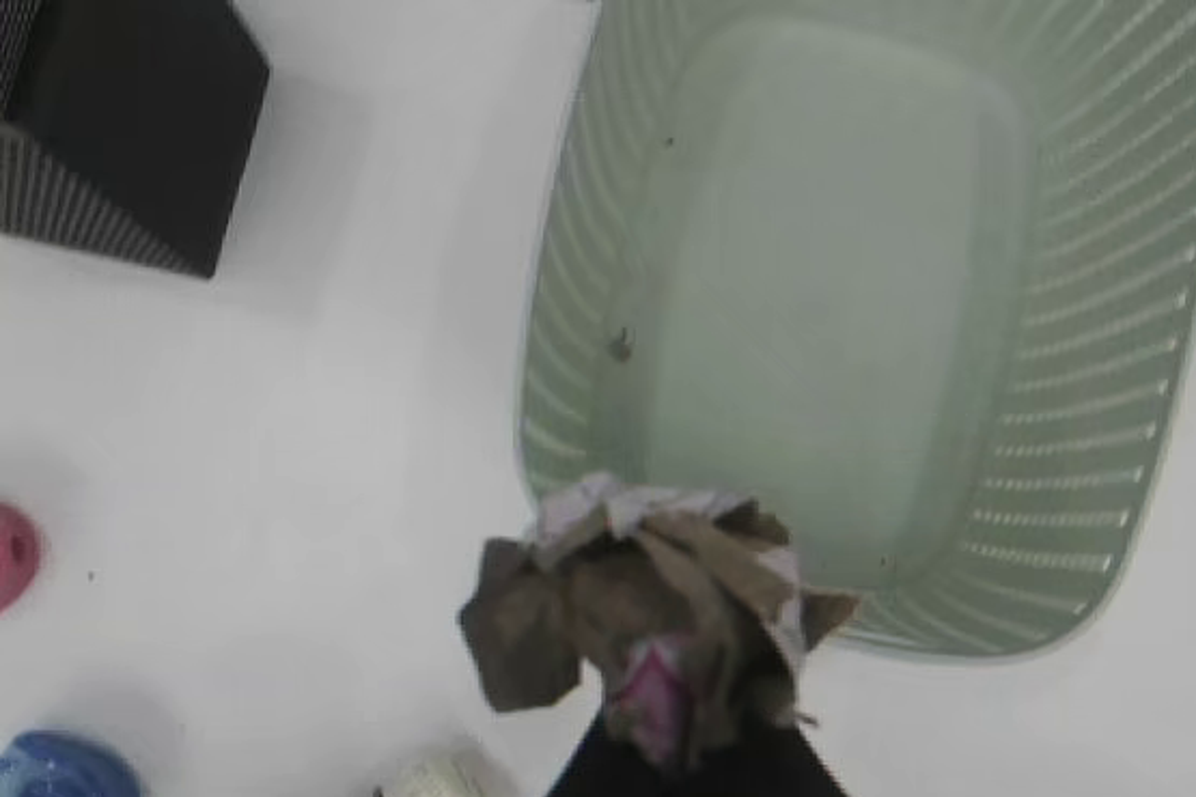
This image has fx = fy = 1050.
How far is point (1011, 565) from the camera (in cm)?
29.8
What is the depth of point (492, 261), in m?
0.336
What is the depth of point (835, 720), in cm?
32.7
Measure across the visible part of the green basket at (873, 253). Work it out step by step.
True span ≈ 16.2 cm
Edges: (545, 233), (1186, 345)
Span in the image = √((1186 - 545)² + (345 - 233)²) = 651 px
